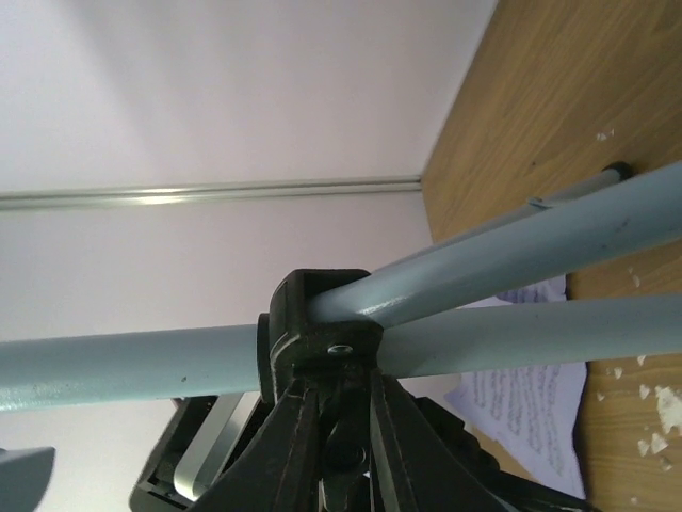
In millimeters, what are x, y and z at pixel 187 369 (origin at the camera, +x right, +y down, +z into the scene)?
(-41, 29, 108)

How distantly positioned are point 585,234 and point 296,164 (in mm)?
774

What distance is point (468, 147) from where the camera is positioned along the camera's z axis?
62.5cm

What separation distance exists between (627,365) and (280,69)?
546 mm

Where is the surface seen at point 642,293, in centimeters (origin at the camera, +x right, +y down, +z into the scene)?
(23.4, 2.8, 32.3)

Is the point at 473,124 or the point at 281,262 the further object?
the point at 281,262

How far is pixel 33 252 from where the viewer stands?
78.7cm

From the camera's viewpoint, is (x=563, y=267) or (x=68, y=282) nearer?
(x=563, y=267)

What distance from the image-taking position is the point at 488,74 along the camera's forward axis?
0.55m

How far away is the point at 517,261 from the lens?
8.1 centimetres

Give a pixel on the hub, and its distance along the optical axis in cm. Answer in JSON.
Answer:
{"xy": [320, 320], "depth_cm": 9.4}

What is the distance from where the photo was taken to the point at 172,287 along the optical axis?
2.576ft

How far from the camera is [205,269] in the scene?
2.644 feet

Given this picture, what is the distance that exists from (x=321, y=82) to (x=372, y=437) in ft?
2.04

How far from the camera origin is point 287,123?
0.70 m

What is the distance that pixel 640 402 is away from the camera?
329mm

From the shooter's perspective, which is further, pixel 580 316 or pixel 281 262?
pixel 281 262

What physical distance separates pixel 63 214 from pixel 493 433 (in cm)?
86.7
